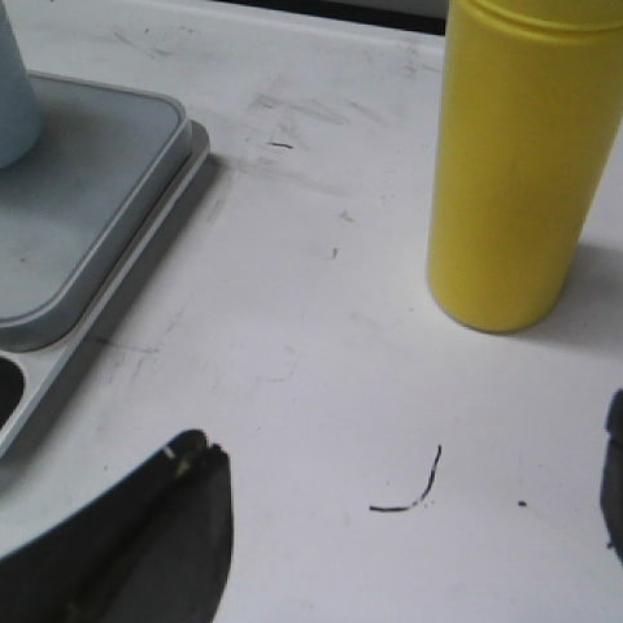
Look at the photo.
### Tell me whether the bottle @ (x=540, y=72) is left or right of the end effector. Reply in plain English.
right

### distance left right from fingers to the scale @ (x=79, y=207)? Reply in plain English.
Just about 14.2 cm to the left.

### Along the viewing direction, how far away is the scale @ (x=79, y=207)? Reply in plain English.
Depth: 27.7 cm.

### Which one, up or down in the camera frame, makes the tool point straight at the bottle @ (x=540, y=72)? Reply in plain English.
It's up.

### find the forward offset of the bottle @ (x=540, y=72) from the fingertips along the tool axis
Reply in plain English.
Around 9.3 cm forward.

